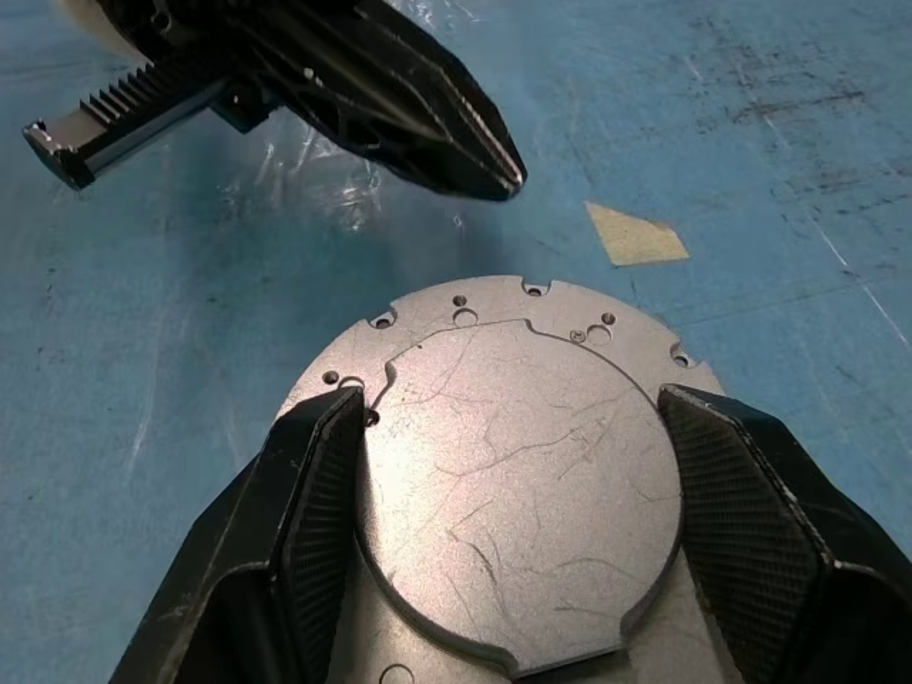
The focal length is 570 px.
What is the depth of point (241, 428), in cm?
14.8
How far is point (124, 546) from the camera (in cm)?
13.2
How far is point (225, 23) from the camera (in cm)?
12.4
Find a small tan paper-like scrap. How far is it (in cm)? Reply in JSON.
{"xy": [634, 241], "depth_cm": 17.8}
